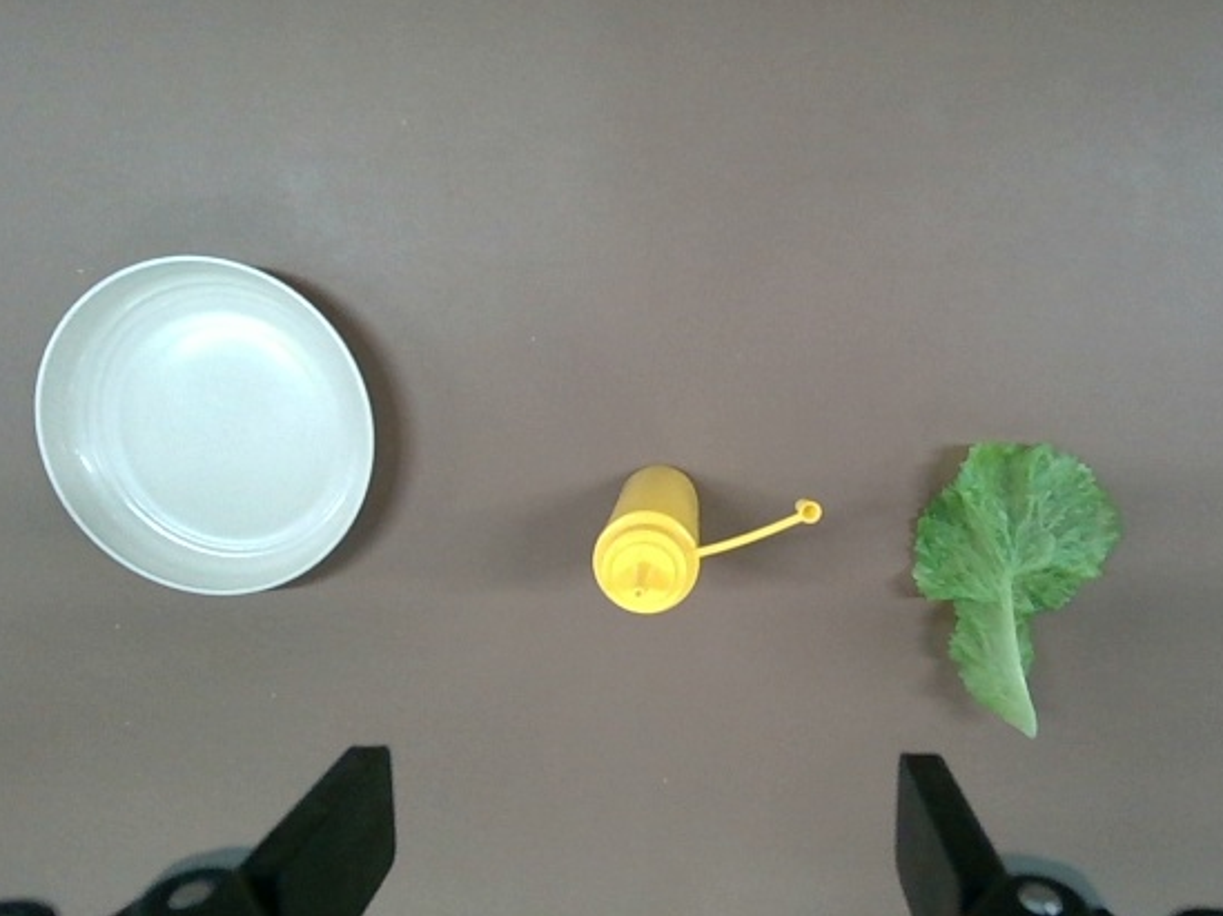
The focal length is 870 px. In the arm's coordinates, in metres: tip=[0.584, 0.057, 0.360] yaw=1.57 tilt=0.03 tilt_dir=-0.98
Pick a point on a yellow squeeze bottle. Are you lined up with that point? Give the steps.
Yellow squeeze bottle: at (647, 549)
Where the gripper would land: (701, 478)
Error right in the picture ≈ -0.020 m
Error up in the picture ≈ -0.007 m
Picture right, in the arm's axes = (cos(yaw), sin(yaw)) = (cos(1.57), sin(1.57)) = (0.001, 1.000)
Picture up, in the arm's axes = (-sin(yaw), cos(yaw)) = (-1.000, 0.001)
Move = error right × picture right + error up × picture up = -0.020 × (0.001, 1.000) + (-0.007) × (-1.000, 0.001) = (0.007, -0.020) m
Target = tip + move = (0.584, 0.057) + (0.007, -0.020) = (0.591, 0.037) m
Length of the move = √(0.007² + (-0.020)²) = 0.021 m
Lined up (within 0.02 m)? 0.021 ≥ 0.02, so no
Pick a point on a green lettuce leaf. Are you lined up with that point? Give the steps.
Green lettuce leaf: at (1023, 527)
Where the gripper would land: (701, 478)
Error right in the picture ≈ 0.189 m
Error up in the picture ≈ -0.028 m
Picture right, in the arm's axes = (cos(yaw), sin(yaw)) = (cos(1.57), sin(1.57)) = (0.001, 1.000)
Picture up, in the arm's axes = (-sin(yaw), cos(yaw)) = (-1.000, 0.001)
Move = error right × picture right + error up × picture up = 0.189 × (0.001, 1.000) + (-0.028) × (-1.000, 0.001) = (0.028, 0.189) m
Target = tip + move = (0.584, 0.057) + (0.028, 0.189) = (0.612, 0.246) m
Length of the move = √(0.028² + 0.189²) = 0.191 m
Lined up (within 0.02 m)? 0.191 ≥ 0.02, so no
